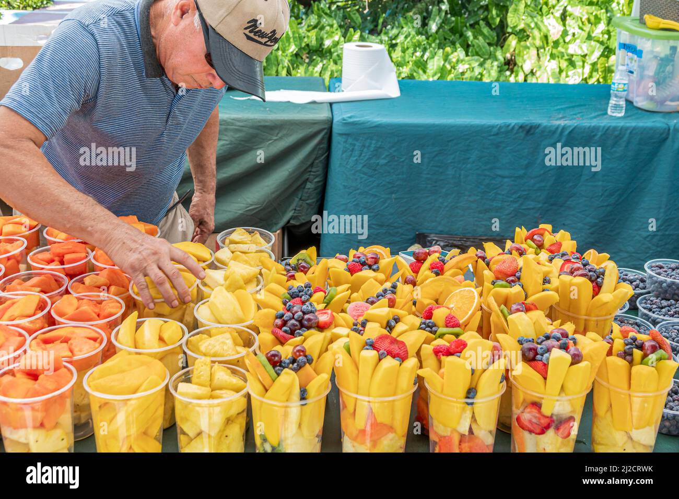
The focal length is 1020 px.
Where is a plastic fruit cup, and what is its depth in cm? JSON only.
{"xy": [78, 387], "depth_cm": 126.5}
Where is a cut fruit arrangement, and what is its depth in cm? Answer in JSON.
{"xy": [462, 392], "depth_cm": 122.3}
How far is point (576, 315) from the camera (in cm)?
139.2
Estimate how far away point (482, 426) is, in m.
1.24
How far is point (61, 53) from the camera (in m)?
1.43
